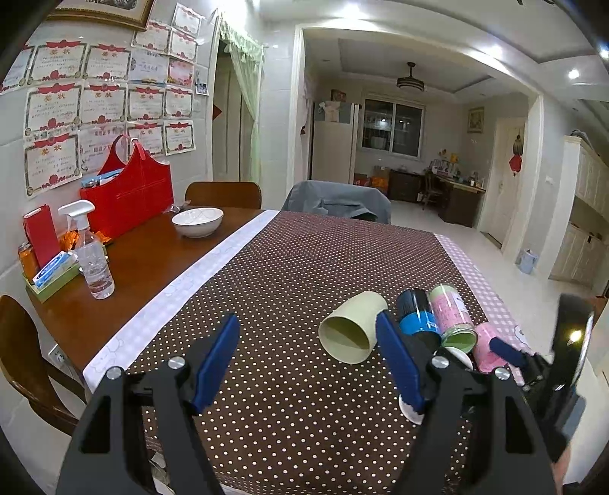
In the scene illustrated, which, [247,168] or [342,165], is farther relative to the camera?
[342,165]

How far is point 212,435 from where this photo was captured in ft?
0.619

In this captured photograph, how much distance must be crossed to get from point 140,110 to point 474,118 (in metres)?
5.134

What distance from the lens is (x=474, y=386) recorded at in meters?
0.060

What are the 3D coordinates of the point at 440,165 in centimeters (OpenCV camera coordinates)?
(294.6, -195.4, 427.0)

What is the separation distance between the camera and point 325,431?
0.688 ft

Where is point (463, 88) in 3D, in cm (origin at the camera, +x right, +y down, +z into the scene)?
(289.7, -305.9, 275.0)

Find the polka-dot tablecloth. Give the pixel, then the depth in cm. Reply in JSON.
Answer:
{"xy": [289, 274], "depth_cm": 51.1}

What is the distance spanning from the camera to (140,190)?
714mm

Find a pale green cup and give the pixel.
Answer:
(352,328)

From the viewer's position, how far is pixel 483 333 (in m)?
0.281

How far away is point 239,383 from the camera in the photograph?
0.262 meters

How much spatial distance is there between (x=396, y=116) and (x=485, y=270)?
3.792m

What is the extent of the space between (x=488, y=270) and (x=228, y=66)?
3.589m

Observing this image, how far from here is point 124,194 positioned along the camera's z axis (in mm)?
641

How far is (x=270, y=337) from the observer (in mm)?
342

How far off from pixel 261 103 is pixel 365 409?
8.601ft

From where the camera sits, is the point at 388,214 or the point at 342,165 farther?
the point at 342,165

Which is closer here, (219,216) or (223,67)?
(219,216)
